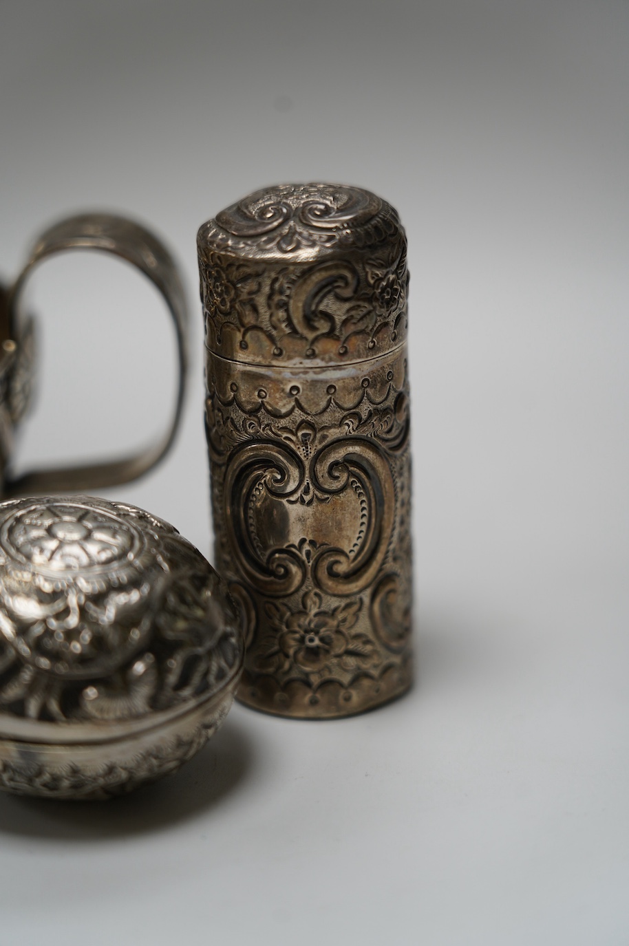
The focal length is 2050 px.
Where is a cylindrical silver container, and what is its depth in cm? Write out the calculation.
Location: (311, 441)
Endpoints: (296, 187), (323, 717)
Span in the image = √((323 - 296)² + (717 - 187)²) = 531 px
True span ≈ 7.1 cm
Depth = focal length · true span / span in the image = 2050 · 7.1 / 531 = 27.4 cm
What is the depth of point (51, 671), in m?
0.249
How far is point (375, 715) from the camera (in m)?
0.288
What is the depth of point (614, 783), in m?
0.269
